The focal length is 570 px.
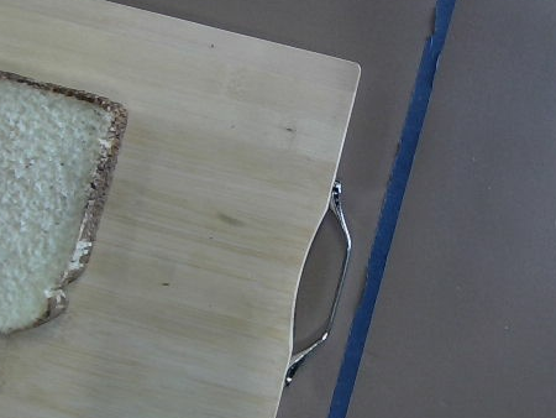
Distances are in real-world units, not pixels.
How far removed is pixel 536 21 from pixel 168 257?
241 mm

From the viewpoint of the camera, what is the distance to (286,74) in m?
0.307

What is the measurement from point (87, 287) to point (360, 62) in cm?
19.6

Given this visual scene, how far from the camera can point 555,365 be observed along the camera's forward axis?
1.043 feet

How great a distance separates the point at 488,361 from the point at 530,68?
0.166 m

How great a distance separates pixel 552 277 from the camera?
31.4 cm

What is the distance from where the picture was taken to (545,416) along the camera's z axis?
0.321 metres

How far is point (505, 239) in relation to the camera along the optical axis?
0.315 meters

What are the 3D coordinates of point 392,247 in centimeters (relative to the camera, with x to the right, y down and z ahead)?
(6.5, 2.2, 32.1)

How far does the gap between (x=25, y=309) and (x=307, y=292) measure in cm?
15.6

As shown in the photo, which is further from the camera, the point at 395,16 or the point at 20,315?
the point at 20,315

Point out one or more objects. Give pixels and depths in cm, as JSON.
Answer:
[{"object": "metal handle", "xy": [341, 278], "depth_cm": 32.4}]

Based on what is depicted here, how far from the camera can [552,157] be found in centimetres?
30.8

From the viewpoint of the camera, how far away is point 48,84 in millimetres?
319

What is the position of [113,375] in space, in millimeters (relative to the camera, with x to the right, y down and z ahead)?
(-91, 92, 328)

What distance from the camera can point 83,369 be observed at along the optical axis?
33.0cm
